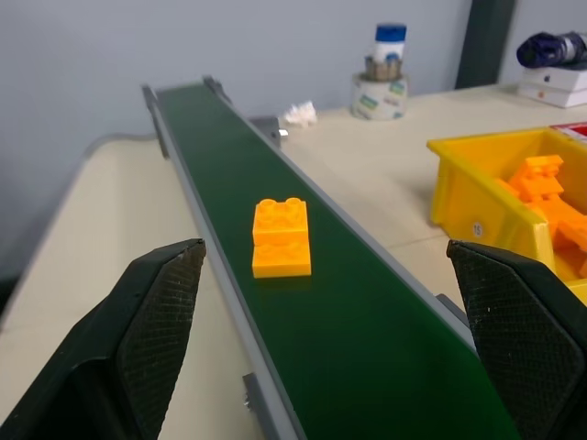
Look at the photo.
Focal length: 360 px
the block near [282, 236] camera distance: 18.6 cm
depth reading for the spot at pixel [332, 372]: 13.6 cm
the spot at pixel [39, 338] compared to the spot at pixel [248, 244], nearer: the spot at pixel [248, 244]
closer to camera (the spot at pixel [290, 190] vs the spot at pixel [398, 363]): the spot at pixel [398, 363]
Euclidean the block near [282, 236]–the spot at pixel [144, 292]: 12.0 cm
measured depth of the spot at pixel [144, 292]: 6.8 cm
